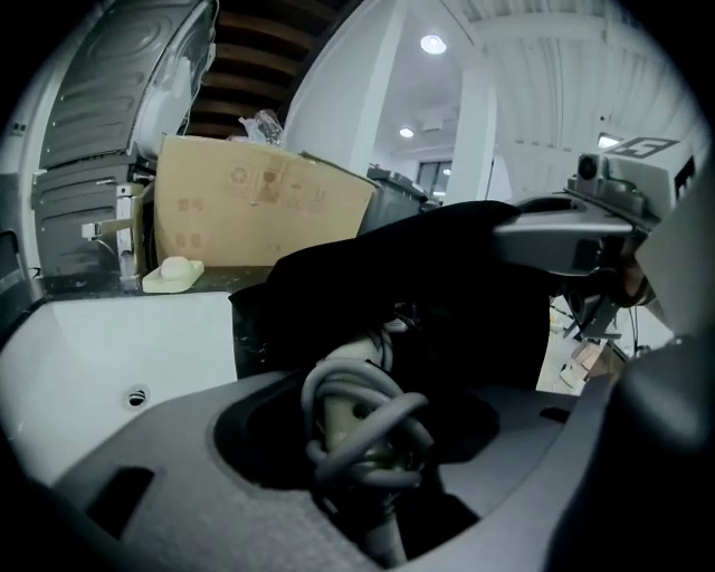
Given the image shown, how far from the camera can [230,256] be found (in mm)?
325

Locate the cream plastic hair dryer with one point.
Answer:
(348, 421)

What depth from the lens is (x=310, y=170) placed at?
1.059 feet

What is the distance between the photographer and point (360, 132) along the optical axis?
55.5 centimetres

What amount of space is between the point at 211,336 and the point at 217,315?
4.5 cm

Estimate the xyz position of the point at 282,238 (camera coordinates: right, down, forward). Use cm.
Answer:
(-17.9, -10.9, 37.7)

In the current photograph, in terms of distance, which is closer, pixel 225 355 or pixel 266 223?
pixel 225 355

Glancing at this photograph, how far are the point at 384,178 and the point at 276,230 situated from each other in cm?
73.7

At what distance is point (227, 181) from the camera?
24.8 cm

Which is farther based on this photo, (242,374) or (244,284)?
(244,284)

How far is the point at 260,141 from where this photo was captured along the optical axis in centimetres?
33.6

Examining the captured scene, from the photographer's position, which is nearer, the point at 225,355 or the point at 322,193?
the point at 225,355

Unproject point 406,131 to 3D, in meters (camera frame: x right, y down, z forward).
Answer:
(1.221, -3.802, 3.233)

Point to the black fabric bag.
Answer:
(447, 273)

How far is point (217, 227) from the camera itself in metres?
0.280

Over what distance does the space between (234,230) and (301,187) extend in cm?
17.4

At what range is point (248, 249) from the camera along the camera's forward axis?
34.4cm

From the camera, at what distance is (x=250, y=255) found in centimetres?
35.3

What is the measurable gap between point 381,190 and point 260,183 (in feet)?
2.468
